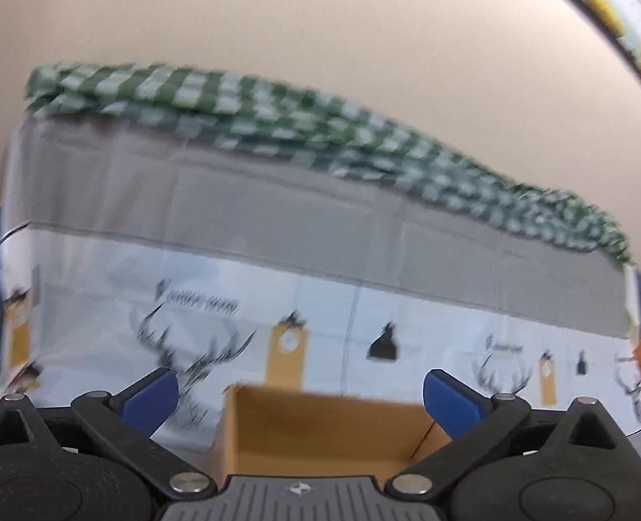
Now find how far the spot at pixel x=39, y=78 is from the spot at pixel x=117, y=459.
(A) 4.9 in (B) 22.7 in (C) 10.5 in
(B)

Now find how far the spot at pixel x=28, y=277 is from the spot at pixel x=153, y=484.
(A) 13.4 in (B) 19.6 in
(B)

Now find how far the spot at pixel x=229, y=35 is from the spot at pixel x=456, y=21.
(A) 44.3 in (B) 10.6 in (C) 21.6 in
(C)

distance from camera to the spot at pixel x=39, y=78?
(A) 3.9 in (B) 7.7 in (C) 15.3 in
(C)

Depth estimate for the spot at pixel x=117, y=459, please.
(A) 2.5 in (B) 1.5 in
(A)

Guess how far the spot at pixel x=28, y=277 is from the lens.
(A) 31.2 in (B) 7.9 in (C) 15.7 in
(C)

